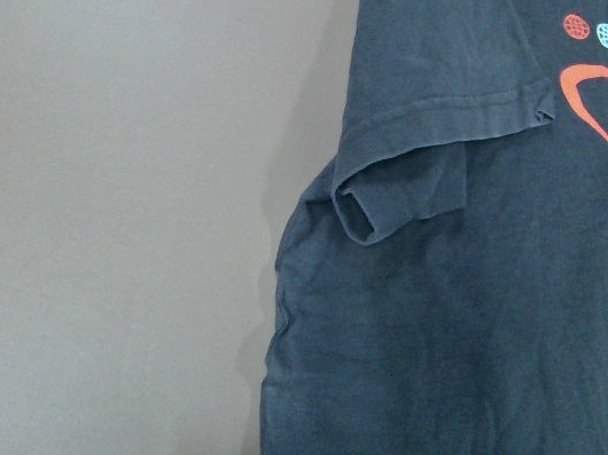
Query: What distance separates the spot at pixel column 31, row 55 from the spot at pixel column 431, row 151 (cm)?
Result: 20.3 centimeters.
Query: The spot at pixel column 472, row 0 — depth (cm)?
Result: 32.4 centimeters.
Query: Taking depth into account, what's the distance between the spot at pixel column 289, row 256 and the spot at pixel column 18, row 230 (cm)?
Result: 12.0 centimeters.
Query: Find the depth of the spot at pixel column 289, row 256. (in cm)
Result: 26.0 centimeters.
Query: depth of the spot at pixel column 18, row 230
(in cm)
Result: 23.7 centimeters.
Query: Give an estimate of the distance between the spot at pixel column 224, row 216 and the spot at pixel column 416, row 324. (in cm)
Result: 10.9 centimeters.
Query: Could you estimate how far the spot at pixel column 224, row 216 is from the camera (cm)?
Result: 25.6 centimeters.
